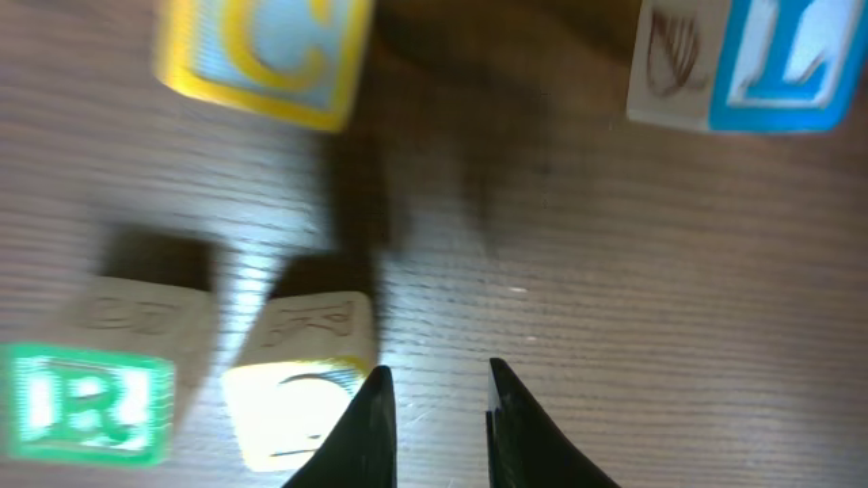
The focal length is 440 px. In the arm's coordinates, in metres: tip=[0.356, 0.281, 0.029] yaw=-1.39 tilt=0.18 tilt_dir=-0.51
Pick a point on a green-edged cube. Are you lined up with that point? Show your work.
Green-edged cube: pixel (91, 397)
Going straight down, the gripper lands at: (416, 326)
Gap right in the image ~ -0.071 m
Gap up in the image ~ 0.003 m
Image right, in the arm's axes = (cos(yaw), sin(yaw)) = (cos(-1.39), sin(-1.39)) = (0.180, -0.984)
Image up, in the arm's axes = (-sin(yaw), cos(yaw)) = (0.984, 0.180)
Move = gap right * image right + gap up * image up = -0.071 * (0.180, -0.984) + 0.003 * (0.984, 0.180) = (-0.010, 0.070) m
Target = tip + move = (0.356, 0.281) + (-0.010, 0.070) = (0.346, 0.351) m
Distance to move = sqrt((-0.010)**2 + 0.070**2) = 0.071 m
Lined up (within 0.02 m)? 0.071 >= 0.02, so no
